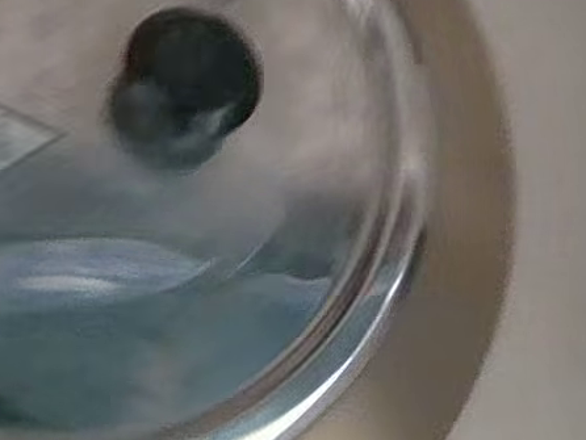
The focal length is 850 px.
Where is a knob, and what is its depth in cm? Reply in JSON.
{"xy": [188, 84], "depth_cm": 25.6}
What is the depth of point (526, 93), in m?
0.318
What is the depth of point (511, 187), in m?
0.300
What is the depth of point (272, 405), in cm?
24.9
